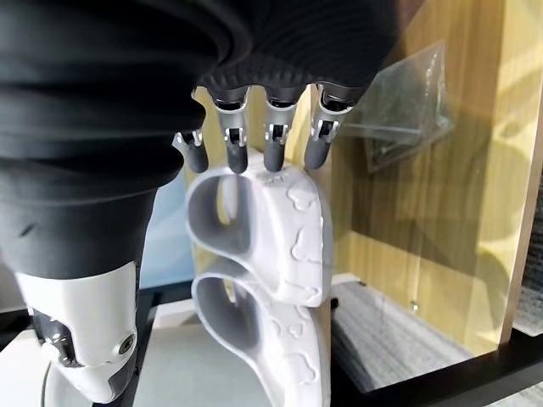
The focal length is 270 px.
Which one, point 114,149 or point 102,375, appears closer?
point 114,149

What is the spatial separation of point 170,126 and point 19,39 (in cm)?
2.4

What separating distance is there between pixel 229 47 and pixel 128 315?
0.232 feet

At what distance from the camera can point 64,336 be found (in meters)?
0.07

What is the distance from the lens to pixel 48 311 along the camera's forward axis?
62mm

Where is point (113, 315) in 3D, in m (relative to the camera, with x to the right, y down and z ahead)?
(-0.038, 0.026, 0.070)

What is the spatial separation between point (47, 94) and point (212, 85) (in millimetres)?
46

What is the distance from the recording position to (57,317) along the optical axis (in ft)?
0.21

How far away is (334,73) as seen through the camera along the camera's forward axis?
6.8 centimetres

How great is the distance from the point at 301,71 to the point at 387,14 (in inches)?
0.79

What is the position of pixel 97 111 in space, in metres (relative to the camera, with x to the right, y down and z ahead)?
(-0.026, -0.017, 0.043)

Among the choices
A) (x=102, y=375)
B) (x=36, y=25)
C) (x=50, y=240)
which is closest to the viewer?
(x=36, y=25)

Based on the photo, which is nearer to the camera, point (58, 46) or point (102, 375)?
point (58, 46)

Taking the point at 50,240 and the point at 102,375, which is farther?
the point at 102,375

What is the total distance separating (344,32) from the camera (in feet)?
0.19

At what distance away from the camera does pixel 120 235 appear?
62mm

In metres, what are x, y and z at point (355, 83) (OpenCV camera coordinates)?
(0.027, -0.037, 0.075)

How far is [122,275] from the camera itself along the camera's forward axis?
0.07 metres

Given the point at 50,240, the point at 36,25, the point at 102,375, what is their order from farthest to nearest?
the point at 102,375 > the point at 50,240 > the point at 36,25

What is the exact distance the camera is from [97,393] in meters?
0.08

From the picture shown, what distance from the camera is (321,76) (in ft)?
0.23

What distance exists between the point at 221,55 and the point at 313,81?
0.099ft

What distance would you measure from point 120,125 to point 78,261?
3.2 cm
